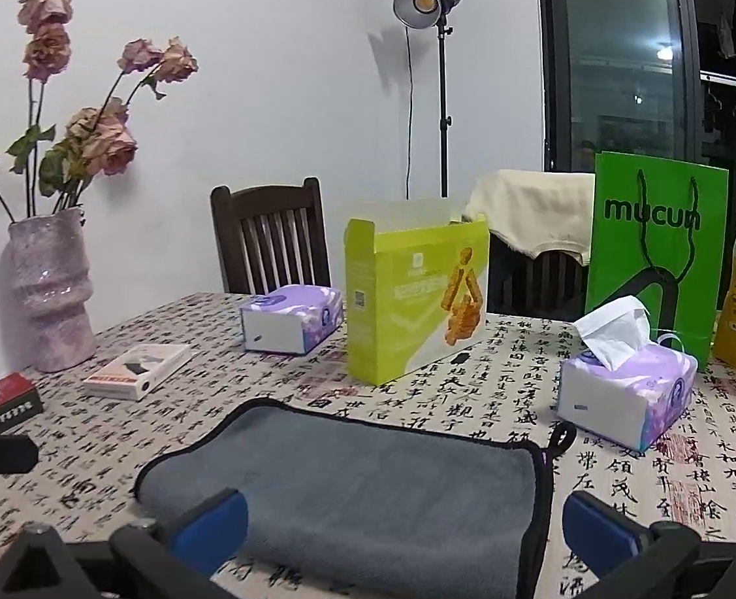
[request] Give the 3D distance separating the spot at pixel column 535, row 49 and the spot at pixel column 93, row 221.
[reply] Best guess: 1.78m.
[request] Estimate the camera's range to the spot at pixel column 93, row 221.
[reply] 0.81m or so.
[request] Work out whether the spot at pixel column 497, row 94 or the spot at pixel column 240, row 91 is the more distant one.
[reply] The spot at pixel column 497, row 94 is further.
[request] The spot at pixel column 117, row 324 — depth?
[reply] 0.88m or so.
